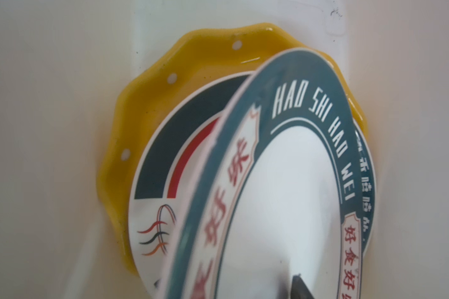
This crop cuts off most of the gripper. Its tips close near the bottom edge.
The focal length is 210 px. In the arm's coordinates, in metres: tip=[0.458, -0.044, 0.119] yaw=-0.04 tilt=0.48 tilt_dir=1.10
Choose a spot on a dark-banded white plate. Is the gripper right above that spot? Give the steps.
Dark-banded white plate: at (156, 163)
Where the gripper would land: (254, 286)
Offset right in the image ~ -0.050 m
Offset up in the image ~ 0.051 m
Image right, in the arm's axes = (cos(yaw), sin(yaw)) = (cos(-0.04), sin(-0.04)) = (0.999, -0.040)
Image up, in the arm's axes = (-sin(yaw), cos(yaw)) = (0.040, 0.999)
Move = offset right * image right + offset up * image up = -0.050 * (0.999, -0.040) + 0.051 * (0.040, 0.999) = (-0.048, 0.053) m
Target = tip + move = (0.458, -0.044) + (-0.048, 0.053) = (0.410, 0.009) m
Distance to move = sqrt((-0.048)**2 + 0.053**2) = 0.072 m
Lined up (within 0.02 m)? 0.072 >= 0.02, so no
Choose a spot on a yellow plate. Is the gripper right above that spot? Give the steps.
Yellow plate: at (150, 111)
Where the gripper would land: (254, 286)
Offset right in the image ~ -0.054 m
Offset up in the image ~ 0.081 m
Image right, in the arm's axes = (cos(yaw), sin(yaw)) = (cos(-0.04), sin(-0.04)) = (0.999, -0.040)
Image up, in the arm's axes = (-sin(yaw), cos(yaw)) = (0.040, 0.999)
Move = offset right * image right + offset up * image up = -0.054 * (0.999, -0.040) + 0.081 * (0.040, 0.999) = (-0.051, 0.083) m
Target = tip + move = (0.458, -0.044) + (-0.051, 0.083) = (0.407, 0.039) m
Distance to move = sqrt((-0.051)**2 + 0.083**2) = 0.097 m
Lined up (within 0.02 m)? 0.097 >= 0.02, so no
